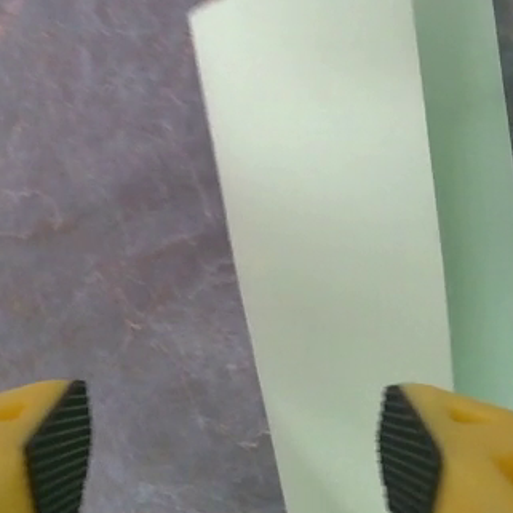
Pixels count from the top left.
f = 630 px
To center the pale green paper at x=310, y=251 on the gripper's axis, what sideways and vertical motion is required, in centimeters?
2 right / 3 down
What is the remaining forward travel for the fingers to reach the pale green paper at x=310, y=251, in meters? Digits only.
0.09
